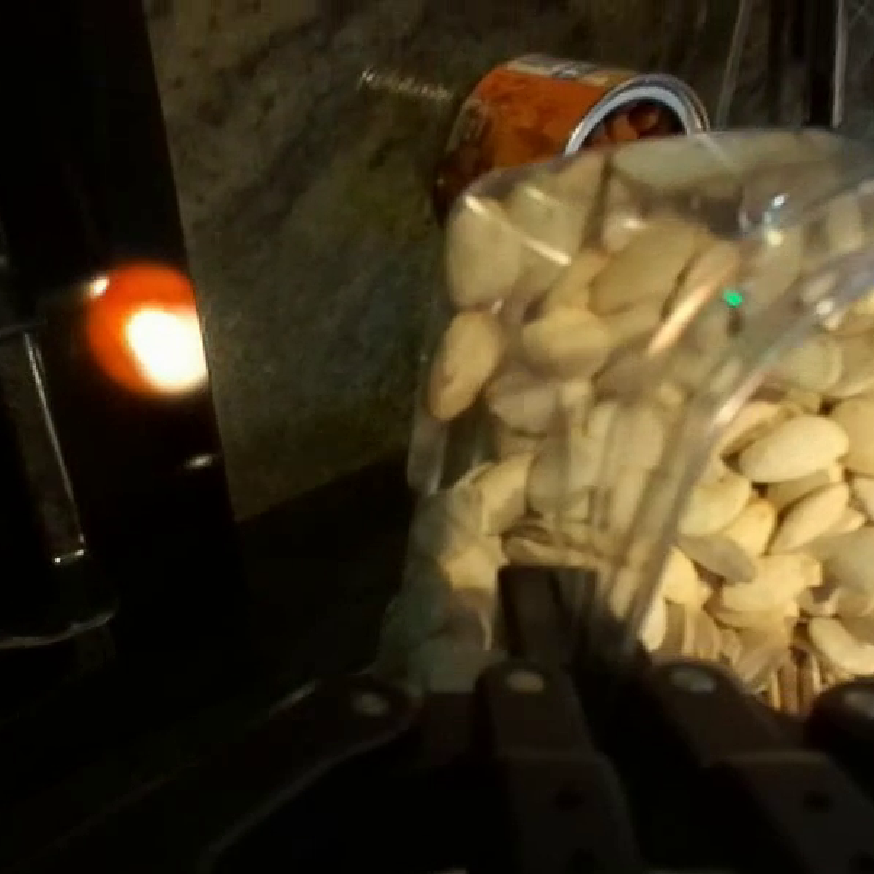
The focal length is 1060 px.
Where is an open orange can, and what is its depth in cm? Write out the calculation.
Pixel: (520, 124)
Edge pixels: (444, 151), (666, 74)
Size in the image = √((666 − 444)² + (151 − 74)²) = 235 px
Actual size ≈ 8.6 cm
Depth = focal length × actual size ÷ size in the image = 1060 × 8.6 ÷ 235 = 38.8 cm
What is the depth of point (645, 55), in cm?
45.3
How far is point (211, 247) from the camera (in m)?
0.374
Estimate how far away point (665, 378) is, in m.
0.149
